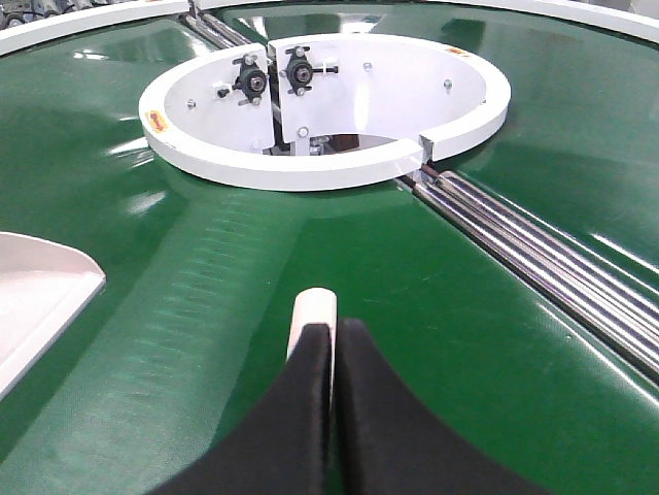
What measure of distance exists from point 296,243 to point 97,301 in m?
0.220

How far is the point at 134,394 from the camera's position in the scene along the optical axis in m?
0.436

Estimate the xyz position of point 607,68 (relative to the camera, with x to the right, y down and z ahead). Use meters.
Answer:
(0.575, -0.332, 1.062)

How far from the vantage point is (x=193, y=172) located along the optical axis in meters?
0.713

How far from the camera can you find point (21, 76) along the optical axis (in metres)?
1.069

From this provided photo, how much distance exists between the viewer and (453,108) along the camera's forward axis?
3.412 feet

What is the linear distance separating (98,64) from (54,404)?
91.2 cm

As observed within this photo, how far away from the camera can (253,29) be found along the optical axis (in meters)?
1.363

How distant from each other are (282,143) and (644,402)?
957 mm

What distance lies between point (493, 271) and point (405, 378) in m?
0.185

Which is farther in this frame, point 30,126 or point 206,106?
point 206,106

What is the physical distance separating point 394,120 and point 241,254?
705 mm

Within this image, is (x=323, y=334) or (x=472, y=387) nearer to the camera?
(x=323, y=334)

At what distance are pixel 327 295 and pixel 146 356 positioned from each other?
0.583 feet

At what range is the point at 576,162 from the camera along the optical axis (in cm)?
74.7

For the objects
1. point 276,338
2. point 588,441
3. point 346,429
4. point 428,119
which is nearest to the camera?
point 346,429

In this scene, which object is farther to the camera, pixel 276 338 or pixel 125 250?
pixel 125 250

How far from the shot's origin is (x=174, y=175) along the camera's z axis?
2.388 feet

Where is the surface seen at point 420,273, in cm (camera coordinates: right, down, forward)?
(9.9, 4.9, 55.3)

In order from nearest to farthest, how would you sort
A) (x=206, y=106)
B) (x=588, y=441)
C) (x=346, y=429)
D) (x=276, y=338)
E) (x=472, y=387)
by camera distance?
1. (x=346, y=429)
2. (x=588, y=441)
3. (x=472, y=387)
4. (x=276, y=338)
5. (x=206, y=106)

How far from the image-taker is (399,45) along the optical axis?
111.5 centimetres

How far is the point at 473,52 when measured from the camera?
1185 mm

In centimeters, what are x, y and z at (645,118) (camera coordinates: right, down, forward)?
(53.3, -18.7, 86.6)
